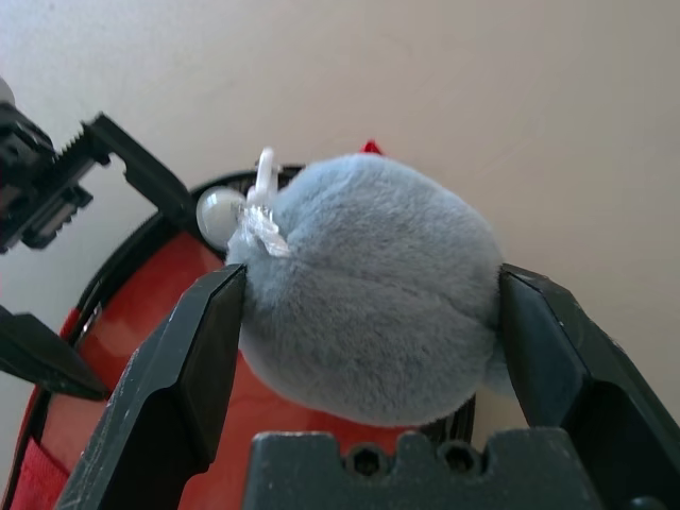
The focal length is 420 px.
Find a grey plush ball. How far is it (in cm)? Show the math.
Pixel: (369, 328)
Edge pixels: (363, 154), (366, 423)
Size in the image = sqrt((366 - 363)^2 + (423 - 154)^2) = 269 px
Actual size ≈ 7.7 cm
Depth = focal length * actual size / size in the image = 420 * 7.7 / 269 = 12.0 cm
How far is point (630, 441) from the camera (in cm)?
7.1
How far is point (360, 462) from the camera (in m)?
0.06
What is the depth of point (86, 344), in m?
0.20
